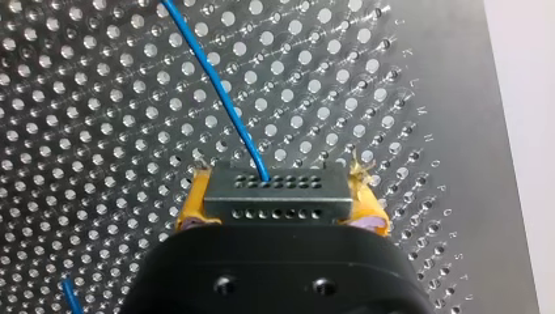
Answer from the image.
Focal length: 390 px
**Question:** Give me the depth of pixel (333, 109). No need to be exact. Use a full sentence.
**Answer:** Measured from the camera, pixel (333, 109) is 0.27 m away.

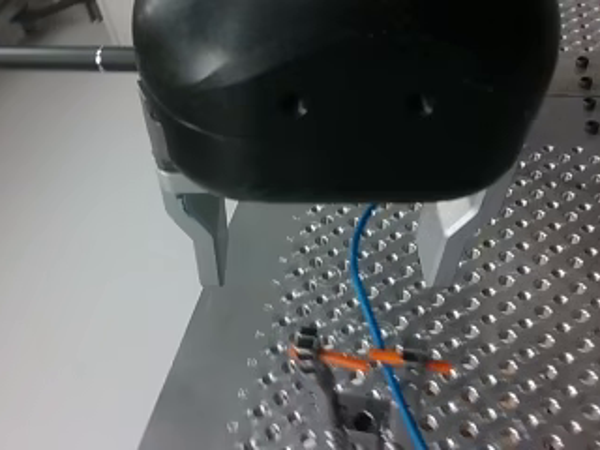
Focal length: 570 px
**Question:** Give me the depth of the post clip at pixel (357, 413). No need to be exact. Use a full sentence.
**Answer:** Measured from the camera, the post clip at pixel (357, 413) is 0.18 m away.

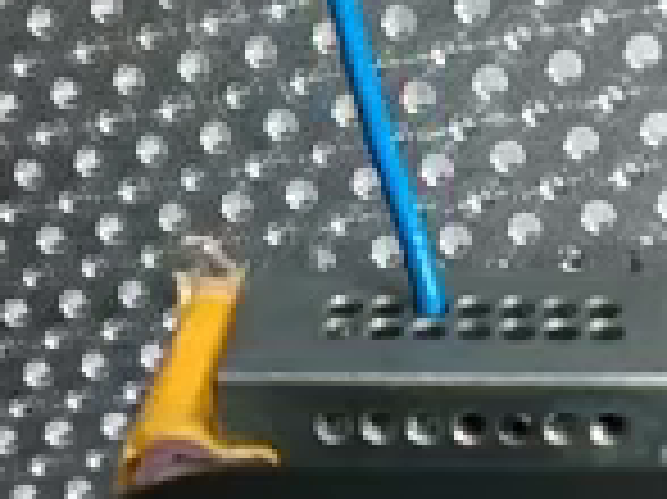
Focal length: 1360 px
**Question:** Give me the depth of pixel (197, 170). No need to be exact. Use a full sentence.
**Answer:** Measured from the camera, pixel (197, 170) is 0.38 m away.

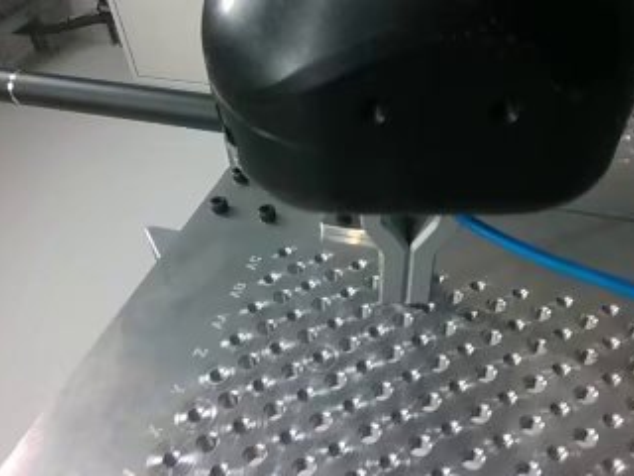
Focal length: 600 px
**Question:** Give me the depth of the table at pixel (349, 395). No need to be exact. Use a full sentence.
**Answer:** Measured from the camera, the table at pixel (349, 395) is 0.25 m away.

